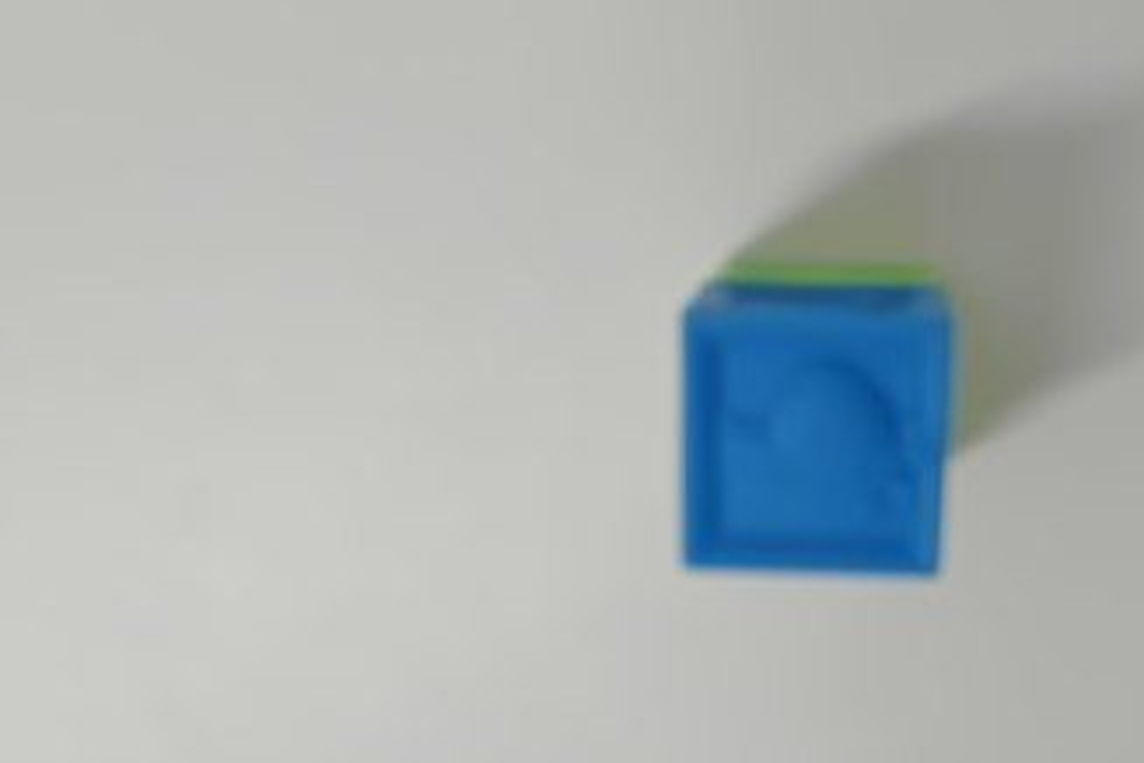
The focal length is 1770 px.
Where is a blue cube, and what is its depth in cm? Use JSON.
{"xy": [820, 386], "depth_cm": 35.6}
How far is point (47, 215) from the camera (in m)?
0.450
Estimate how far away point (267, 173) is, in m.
0.446
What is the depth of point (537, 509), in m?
0.470
